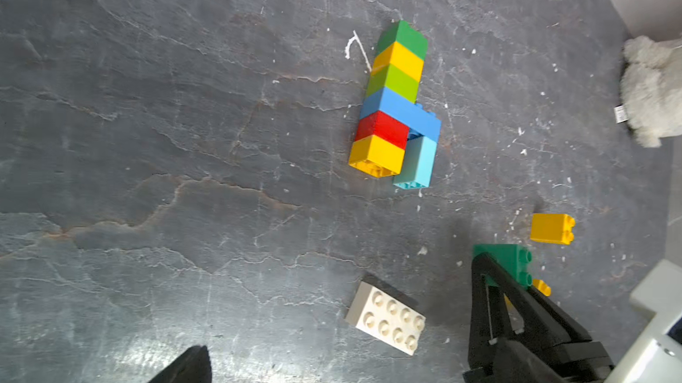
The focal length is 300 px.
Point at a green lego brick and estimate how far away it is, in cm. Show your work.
Pixel: (400, 34)
Opposite edges: (379, 37), (427, 41)
Span in the image = √((427 - 379)² + (41 - 37)²) = 48 px
Physical span ≈ 4.1 cm
Distance from the camera = focal length · physical span / span in the image = 300 · 4.1 / 48 = 25.6 cm
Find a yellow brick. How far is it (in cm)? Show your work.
Pixel: (376, 158)
Opposite edges: (352, 145), (401, 167)
Span in the image = √((401 - 352)² + (167 - 145)²) = 54 px
Physical span ≈ 4.2 cm
Distance from the camera = focal length · physical span / span in the image = 300 · 4.2 / 54 = 23.3 cm
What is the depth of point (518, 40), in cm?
37.4
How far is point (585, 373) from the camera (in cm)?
17.4
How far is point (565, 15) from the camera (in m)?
0.434
